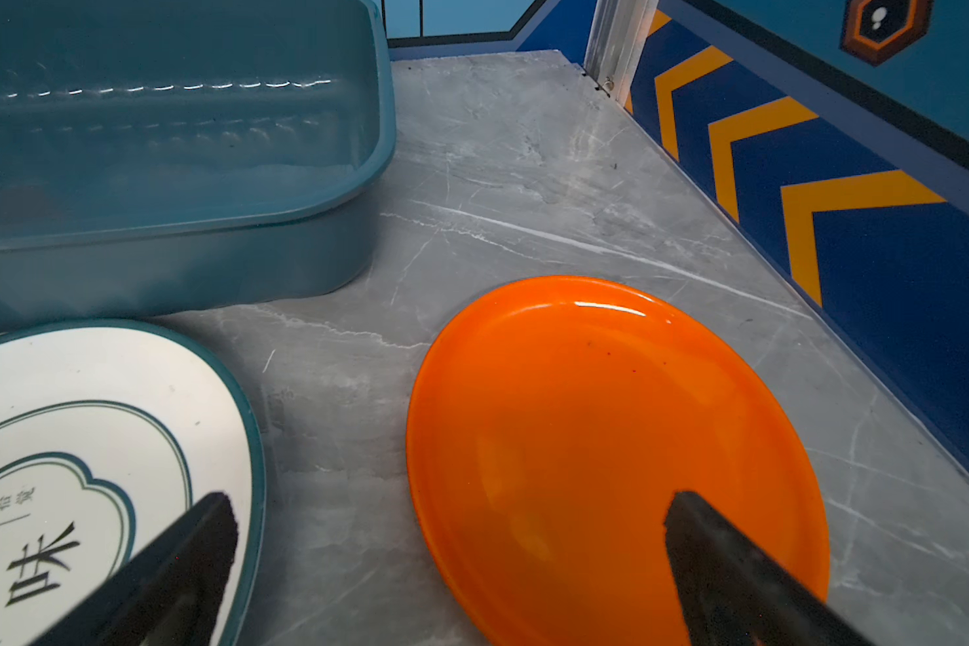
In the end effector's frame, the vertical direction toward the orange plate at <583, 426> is down.
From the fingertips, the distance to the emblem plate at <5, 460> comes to 0.185m.
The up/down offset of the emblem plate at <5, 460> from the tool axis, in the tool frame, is 0.052m down.
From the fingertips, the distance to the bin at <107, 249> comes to 0.158m.
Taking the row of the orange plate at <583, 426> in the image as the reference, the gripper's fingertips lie below it.
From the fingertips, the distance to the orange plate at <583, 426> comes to 0.107m.
